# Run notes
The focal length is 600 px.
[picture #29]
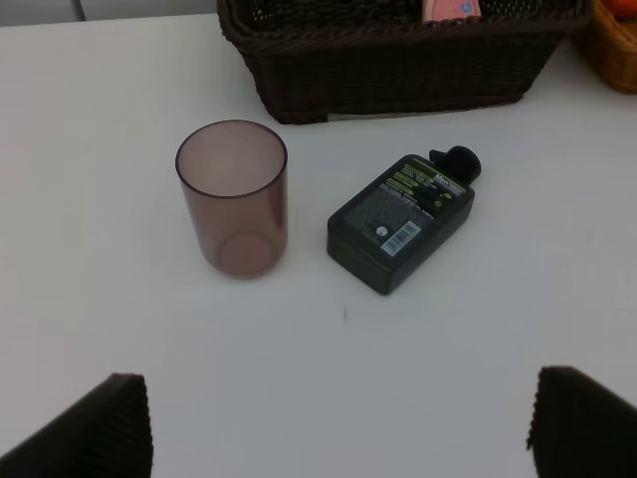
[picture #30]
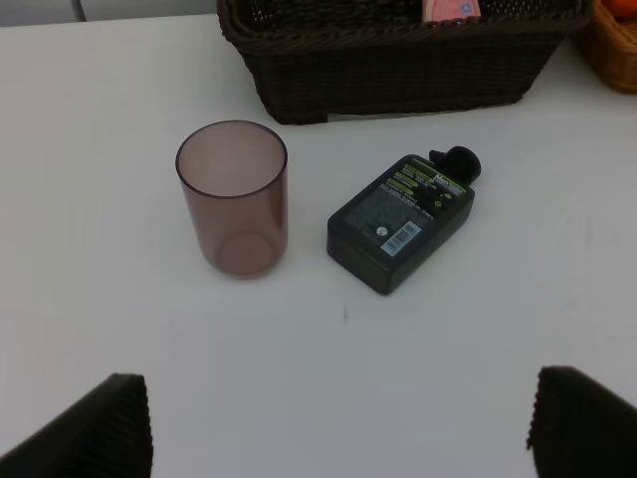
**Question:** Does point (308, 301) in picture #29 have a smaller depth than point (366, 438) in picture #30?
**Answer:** no

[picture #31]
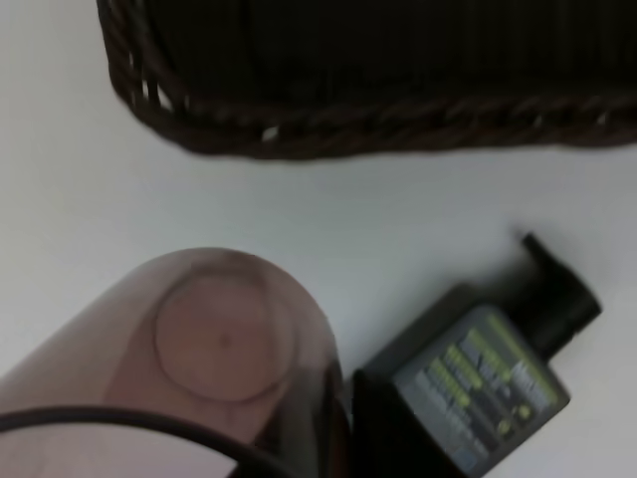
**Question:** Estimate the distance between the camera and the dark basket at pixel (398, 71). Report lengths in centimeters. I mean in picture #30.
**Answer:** ~50 centimetres

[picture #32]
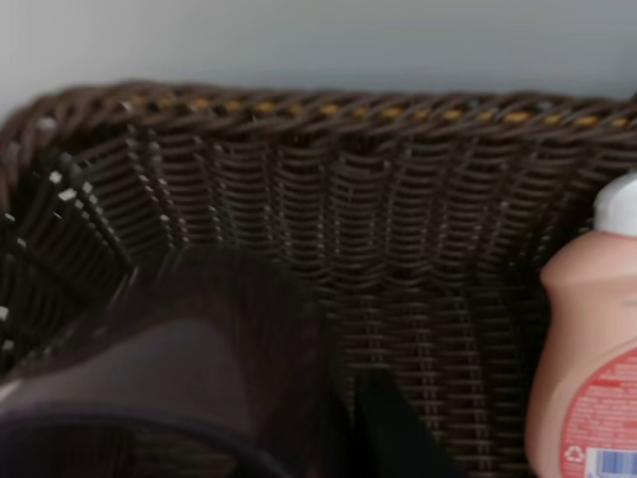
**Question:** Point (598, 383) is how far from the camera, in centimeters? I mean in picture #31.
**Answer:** ~29 centimetres

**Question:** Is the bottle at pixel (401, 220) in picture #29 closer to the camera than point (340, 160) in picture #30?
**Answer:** yes

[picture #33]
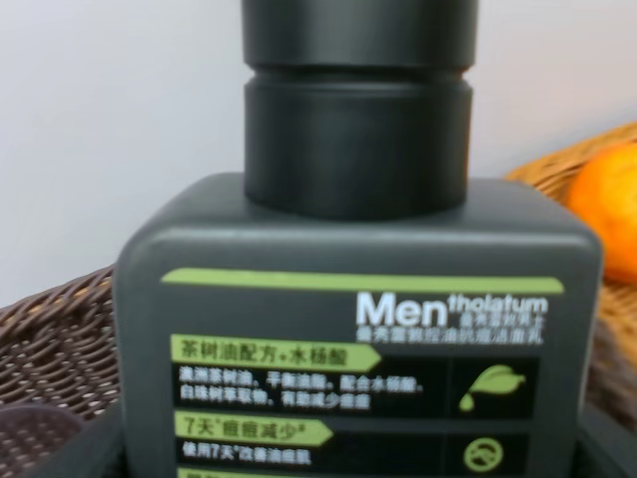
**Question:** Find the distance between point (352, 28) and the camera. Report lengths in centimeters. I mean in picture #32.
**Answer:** ~30 centimetres

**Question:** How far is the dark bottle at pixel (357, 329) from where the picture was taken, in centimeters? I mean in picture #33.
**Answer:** ~7 centimetres

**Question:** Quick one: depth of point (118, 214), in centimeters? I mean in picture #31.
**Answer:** ~27 centimetres

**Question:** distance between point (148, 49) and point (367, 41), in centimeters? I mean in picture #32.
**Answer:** ~11 centimetres

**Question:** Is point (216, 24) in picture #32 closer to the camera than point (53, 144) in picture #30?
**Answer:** yes

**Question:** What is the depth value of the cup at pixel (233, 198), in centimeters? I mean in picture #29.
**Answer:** ~36 centimetres

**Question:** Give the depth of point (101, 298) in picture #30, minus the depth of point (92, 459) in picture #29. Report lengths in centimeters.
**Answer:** 33 centimetres

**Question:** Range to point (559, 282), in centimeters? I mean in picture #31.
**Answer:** ~26 centimetres

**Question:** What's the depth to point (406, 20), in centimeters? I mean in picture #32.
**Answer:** ~31 centimetres

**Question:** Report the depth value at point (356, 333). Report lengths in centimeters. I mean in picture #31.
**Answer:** ~29 centimetres

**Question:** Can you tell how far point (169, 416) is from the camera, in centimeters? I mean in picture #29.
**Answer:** ~37 centimetres

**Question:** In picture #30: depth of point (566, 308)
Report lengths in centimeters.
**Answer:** ~44 centimetres

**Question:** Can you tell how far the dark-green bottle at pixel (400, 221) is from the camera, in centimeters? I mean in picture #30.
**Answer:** ~43 centimetres

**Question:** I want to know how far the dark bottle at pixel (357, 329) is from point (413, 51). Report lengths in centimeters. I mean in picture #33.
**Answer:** ~3 centimetres

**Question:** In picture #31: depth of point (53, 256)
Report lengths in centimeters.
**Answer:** ~27 centimetres

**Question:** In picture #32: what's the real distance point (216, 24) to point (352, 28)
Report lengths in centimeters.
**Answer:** ~7 centimetres

